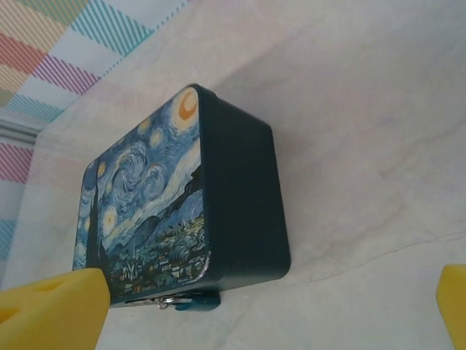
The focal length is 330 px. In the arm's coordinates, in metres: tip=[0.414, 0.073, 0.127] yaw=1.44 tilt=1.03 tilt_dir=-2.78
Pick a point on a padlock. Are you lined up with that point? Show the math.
Padlock: pixel (197, 302)
Going straight down, the gripper lands at: (406, 289)
Gap right in the image ≈ -0.146 m
Gap up in the image ≈ -0.005 m
Image right, in the arm's axes = (cos(yaw), sin(yaw)) = (cos(1.44), sin(1.44)) = (0.130, 0.991)
Image up, in the arm's axes = (-sin(yaw), cos(yaw)) = (-0.991, 0.130)
Move = gap right × image right + gap up × image up = -0.146 × (0.130, 0.991) + (-0.005) × (-0.991, 0.130) = (-0.014, -0.145) m
Goal = tip + move = (0.414, 0.073) + (-0.014, -0.145) = (0.400, -0.072) m
Distance to move = √((-0.014)² + (-0.145)²) = 0.146 m
Lined up (within 0.02 m)? 0.146 ≥ 0.02, so no
